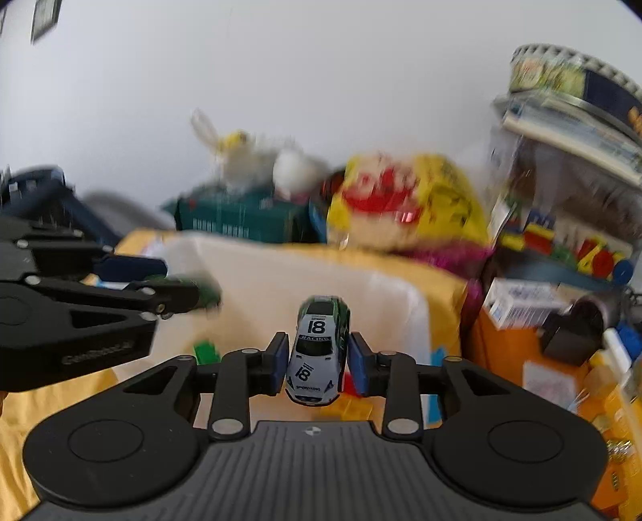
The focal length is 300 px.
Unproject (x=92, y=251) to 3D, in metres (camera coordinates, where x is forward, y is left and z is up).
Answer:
(0.137, 0.130, 0.011)

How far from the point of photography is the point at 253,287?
310 mm

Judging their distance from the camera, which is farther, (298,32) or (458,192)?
(298,32)

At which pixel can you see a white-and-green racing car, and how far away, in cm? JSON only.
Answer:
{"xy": [317, 349], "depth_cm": 12.7}

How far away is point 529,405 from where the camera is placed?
0.05 meters

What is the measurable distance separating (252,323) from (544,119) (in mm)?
422

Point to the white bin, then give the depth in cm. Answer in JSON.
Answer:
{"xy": [280, 276], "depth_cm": 29.6}

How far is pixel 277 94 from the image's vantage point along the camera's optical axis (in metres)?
0.58

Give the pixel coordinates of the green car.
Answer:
(205, 294)

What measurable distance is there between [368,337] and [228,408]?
0.24 meters

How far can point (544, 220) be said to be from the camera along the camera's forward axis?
347 mm

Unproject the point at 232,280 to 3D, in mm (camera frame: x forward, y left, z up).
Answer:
(314, 93, -12)

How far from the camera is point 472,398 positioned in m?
0.06

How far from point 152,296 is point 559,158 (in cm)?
46.4

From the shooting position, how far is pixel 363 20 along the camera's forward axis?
1.455ft

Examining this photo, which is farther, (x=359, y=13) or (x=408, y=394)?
(x=359, y=13)

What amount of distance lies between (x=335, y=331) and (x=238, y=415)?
0.08m

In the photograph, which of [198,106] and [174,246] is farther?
[198,106]

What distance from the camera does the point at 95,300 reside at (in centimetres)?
10.0

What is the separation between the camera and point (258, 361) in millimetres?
102
